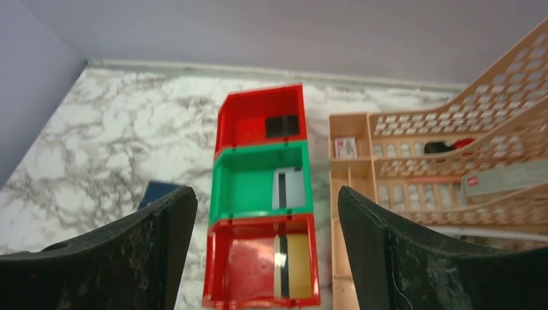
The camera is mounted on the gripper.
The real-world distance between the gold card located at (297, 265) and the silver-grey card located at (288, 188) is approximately 5 inches.
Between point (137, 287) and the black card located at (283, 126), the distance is 19 inches.
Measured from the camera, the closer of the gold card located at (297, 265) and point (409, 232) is point (409, 232).
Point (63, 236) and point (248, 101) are 18 inches apart.
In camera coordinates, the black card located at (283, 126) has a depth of 22 inches.
